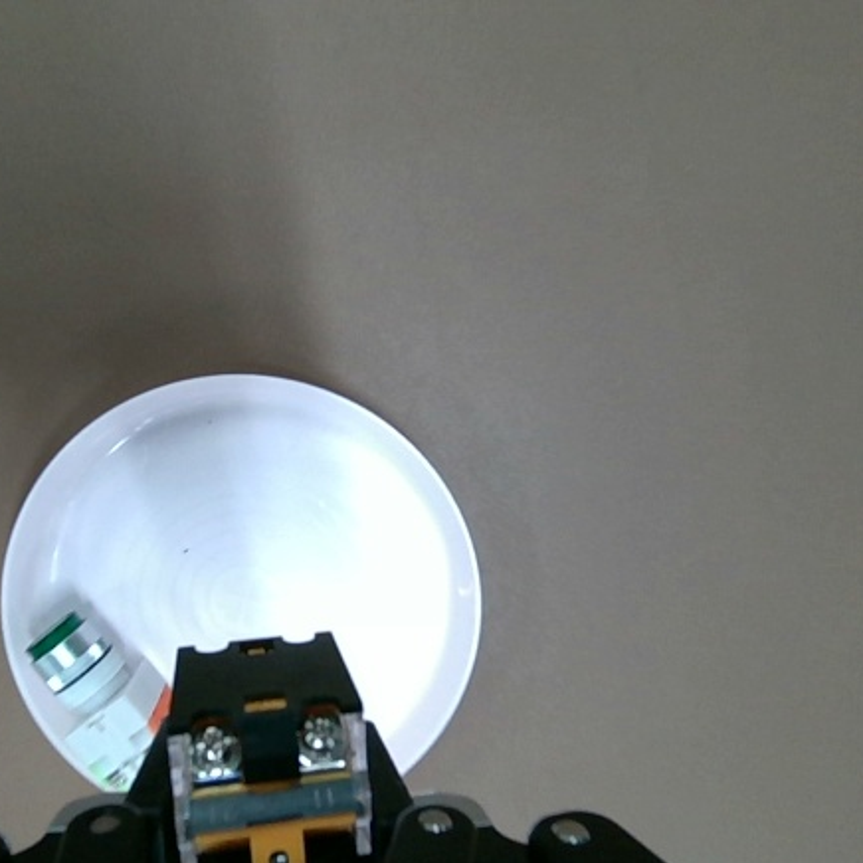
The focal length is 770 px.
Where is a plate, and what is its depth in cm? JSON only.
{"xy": [258, 515], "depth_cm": 30.4}
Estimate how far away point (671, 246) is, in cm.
29.4
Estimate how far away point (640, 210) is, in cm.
29.1
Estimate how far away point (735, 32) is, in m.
0.281
